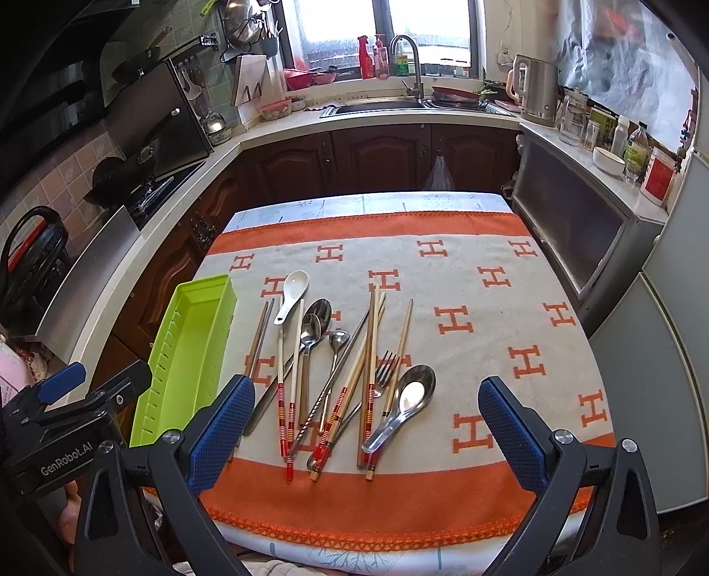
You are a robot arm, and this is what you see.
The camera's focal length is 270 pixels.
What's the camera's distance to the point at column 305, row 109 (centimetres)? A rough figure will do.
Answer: Somewhere near 107 centimetres.
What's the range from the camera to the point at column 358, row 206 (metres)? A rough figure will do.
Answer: Maybe 0.56 metres.
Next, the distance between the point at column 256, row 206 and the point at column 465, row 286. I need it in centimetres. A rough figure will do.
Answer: Estimated: 96 centimetres.
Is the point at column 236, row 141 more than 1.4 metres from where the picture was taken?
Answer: no
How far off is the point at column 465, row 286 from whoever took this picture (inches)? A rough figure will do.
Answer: It's 15 inches away.
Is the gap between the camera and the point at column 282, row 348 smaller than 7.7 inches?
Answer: no
